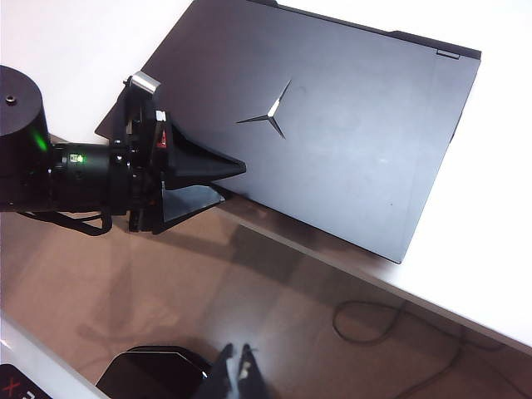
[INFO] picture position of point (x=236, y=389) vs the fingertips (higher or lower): lower
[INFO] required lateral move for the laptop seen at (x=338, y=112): right
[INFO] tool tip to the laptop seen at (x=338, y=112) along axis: 33.2 centimeters
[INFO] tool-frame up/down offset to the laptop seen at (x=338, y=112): down by 5.2 centimeters
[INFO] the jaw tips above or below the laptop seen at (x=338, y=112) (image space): below
